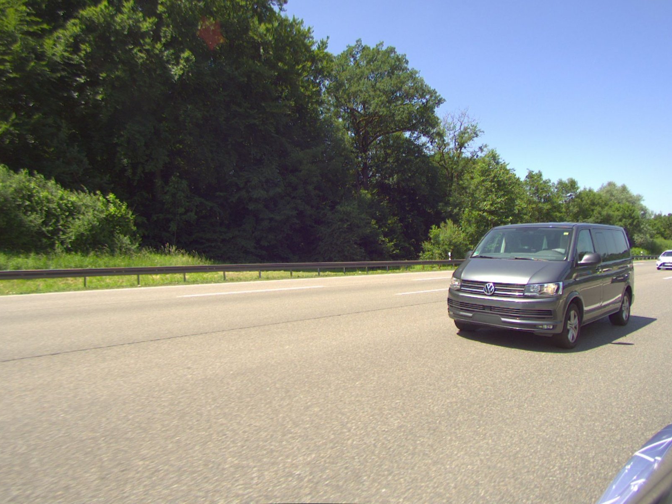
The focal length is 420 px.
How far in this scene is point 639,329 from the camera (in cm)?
798

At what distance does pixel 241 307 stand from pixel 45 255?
1316 cm

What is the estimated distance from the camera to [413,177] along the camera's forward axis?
1937 inches

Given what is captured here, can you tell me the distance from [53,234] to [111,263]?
3.10m

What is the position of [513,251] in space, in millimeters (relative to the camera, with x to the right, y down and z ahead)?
(3604, -7, 8710)

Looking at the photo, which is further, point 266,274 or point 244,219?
point 244,219

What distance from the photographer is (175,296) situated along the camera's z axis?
40.6 ft

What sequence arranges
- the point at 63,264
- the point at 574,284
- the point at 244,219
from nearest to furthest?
the point at 574,284, the point at 63,264, the point at 244,219

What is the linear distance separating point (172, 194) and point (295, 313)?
2709cm

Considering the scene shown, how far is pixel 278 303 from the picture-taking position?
1106 cm

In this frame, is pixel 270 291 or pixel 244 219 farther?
pixel 244 219

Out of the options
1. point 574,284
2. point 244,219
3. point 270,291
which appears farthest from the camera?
point 244,219

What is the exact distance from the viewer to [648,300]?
12.3 metres

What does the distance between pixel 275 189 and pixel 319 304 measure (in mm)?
23892

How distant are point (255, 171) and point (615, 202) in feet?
215

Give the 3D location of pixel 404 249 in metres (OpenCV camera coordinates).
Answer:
(8.15, -0.25, 50.43)

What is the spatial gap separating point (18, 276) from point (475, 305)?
49.1ft

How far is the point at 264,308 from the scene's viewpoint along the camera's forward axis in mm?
9981

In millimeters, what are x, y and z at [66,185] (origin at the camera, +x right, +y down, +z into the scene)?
(-16299, -3887, 24390)

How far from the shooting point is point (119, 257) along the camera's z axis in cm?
1964

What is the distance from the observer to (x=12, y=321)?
806 cm

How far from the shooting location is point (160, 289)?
14.9m

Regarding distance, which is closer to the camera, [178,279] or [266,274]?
[178,279]
